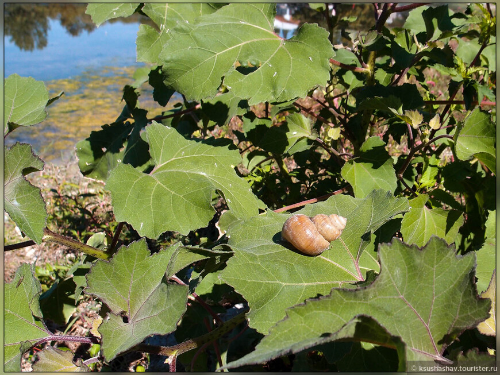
Measure longest side of the snail shell at <312, 232>. (Unit: cm)

approx. 3.1 cm

Am I right that the snail shell at <312, 232> is wider than 4 cm? (Y/N)

N

I need the actual distance from the snail shell at <312, 232> to the large green leaf at <393, 304>, not the on-screen one. (Unit: cm)

approx. 5.8 cm

